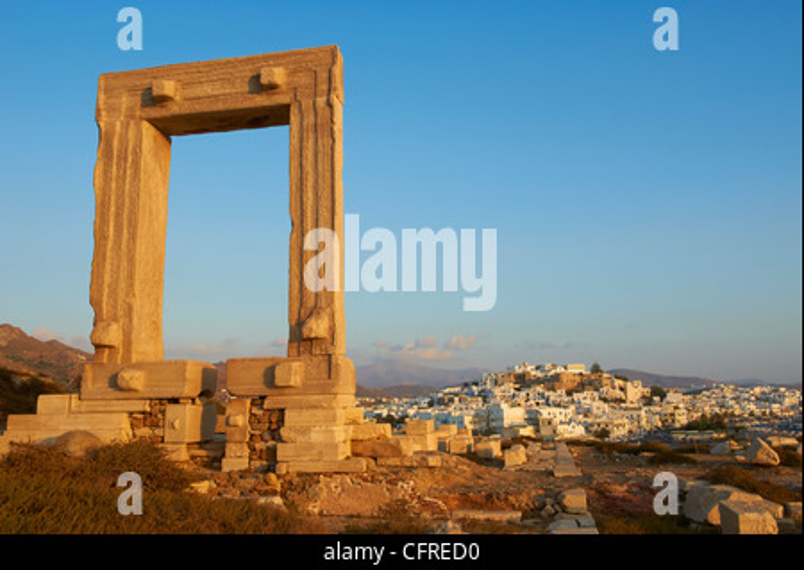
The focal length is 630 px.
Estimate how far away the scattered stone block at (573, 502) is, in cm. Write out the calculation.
Edges: (559, 501), (587, 501)
True size ≈ 34.1 cm
Apparent size = 587 − 559 = 28 px
Distance from the camera = focal length × true size ÷ apparent size = 630 × 34.1 ÷ 28 = 767.2 cm
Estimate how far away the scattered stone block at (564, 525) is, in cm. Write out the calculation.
Edges: (547, 526), (577, 527)
True size ≈ 31.1 cm
Apparent size = √((577 − 547)² + (527 − 526)²) = 30 px
Distance from the camera = focal length × true size ÷ apparent size = 630 × 31.1 ÷ 30 = 653.1 cm
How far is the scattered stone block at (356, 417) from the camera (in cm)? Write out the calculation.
Edges: (345, 417), (365, 417)
True size ≈ 32.0 cm
Apparent size = 365 − 345 = 20 px
Distance from the camera = focal length × true size ÷ apparent size = 630 × 32.0 ÷ 20 = 1008.0 cm
